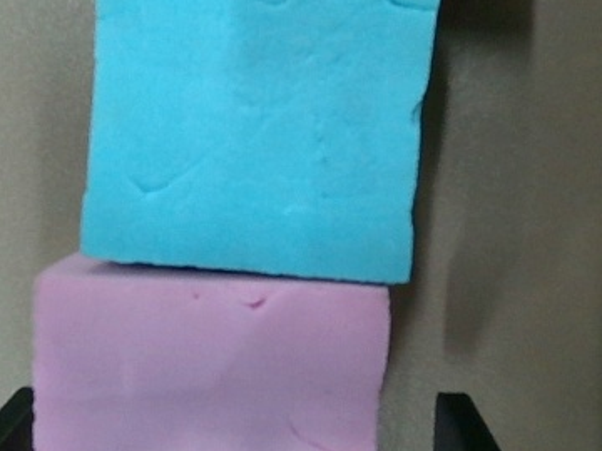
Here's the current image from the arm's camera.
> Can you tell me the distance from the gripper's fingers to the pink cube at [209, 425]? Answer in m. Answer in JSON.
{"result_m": 0.05}
